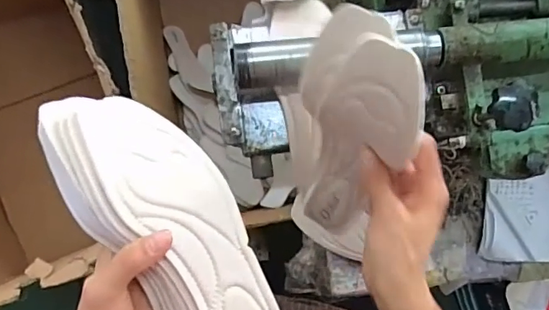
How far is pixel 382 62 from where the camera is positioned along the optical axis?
300 mm

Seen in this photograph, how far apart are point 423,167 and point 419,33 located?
0.131 m

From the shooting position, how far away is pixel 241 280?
33.1cm

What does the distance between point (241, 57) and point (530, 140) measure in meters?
0.285

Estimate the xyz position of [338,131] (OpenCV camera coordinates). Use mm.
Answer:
(51, -18, 380)

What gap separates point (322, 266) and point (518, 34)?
1.285 ft

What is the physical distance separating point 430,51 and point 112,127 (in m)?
0.266

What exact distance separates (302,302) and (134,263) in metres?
0.403

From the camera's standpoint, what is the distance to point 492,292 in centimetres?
107.0

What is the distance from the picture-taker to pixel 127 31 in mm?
864

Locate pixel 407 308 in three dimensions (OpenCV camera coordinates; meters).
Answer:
(0.096, 0.111, 0.334)

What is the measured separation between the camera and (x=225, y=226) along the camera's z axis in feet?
1.102

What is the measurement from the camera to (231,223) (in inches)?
13.33

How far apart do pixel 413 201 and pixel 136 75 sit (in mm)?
638

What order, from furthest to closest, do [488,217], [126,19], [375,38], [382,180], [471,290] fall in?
[471,290] > [126,19] > [488,217] > [382,180] > [375,38]

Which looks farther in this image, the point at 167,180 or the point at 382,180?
the point at 382,180

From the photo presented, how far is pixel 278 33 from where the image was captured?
1.520ft

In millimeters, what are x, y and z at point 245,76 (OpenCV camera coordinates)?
(-23, -63, 411)

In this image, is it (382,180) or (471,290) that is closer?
(382,180)

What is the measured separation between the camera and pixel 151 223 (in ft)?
1.032

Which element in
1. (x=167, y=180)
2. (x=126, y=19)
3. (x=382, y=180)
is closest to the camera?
(x=167, y=180)

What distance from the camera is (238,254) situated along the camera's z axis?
13.15 inches

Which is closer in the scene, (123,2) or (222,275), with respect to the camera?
(222,275)
